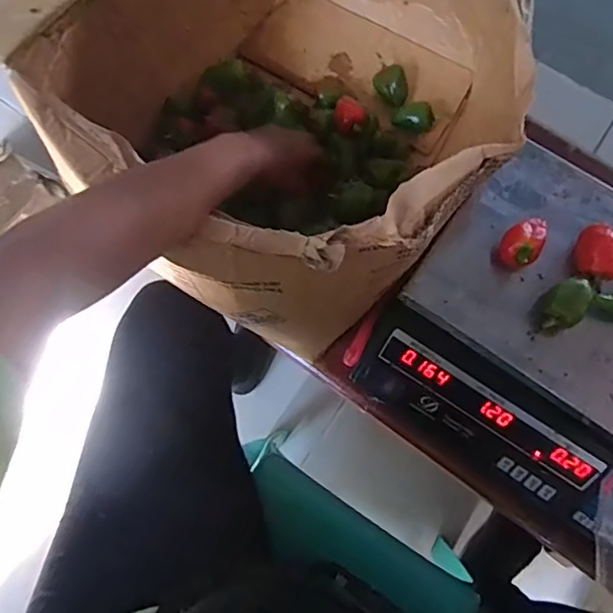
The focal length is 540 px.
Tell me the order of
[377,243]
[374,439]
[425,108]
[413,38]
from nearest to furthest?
1. [377,243]
2. [425,108]
3. [413,38]
4. [374,439]

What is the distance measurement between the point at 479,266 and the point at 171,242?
0.30 meters

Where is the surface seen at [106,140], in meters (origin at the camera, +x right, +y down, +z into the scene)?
(-0.164, -0.139, 0.455)

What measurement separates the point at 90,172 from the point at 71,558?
0.53 meters

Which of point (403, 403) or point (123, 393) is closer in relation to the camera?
point (403, 403)

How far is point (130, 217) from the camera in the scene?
1.263 feet

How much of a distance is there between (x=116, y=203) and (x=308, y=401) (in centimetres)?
68.8

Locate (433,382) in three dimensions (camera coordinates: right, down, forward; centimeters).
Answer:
(13.1, 7.6, 54.3)

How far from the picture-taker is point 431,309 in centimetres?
51.4

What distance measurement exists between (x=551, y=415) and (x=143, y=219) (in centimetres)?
39.0

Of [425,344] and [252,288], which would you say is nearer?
[252,288]

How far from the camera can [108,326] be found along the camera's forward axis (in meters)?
0.57

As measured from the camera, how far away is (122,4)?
602mm

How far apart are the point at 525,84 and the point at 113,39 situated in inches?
18.04

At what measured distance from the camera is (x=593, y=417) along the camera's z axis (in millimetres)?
468

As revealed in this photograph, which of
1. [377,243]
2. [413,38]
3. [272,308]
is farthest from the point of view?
[413,38]

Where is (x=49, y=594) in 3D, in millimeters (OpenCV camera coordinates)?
(-308, 348, 711)

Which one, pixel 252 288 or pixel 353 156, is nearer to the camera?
pixel 252 288

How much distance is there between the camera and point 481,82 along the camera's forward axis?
0.66 meters

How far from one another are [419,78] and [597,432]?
1.632 ft

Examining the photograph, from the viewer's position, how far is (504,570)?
0.89m

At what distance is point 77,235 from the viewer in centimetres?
35.2

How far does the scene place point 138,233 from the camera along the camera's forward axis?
39.1 centimetres
